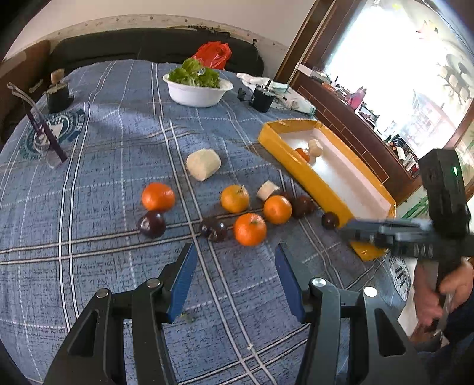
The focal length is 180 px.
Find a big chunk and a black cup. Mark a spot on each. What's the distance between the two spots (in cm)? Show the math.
Big chunk: pixel (203, 164), depth ≈ 22.2 cm
Black cup: pixel (261, 101), depth ≈ 42.3 cm
Difference across the image ≈ 23.9 cm
Depth difference = 42.3 - 22.2 = 20.1 cm
Distance = √(difference across the image² + depth difference²) = √(23.9² + 20.1²) = 31.2 cm
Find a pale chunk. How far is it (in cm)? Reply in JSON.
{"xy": [315, 147], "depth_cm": 36.3}
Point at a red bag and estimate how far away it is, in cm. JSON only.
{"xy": [213, 53], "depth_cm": 80.8}
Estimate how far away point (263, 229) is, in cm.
19.5
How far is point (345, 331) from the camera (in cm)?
16.2
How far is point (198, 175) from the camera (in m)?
0.23
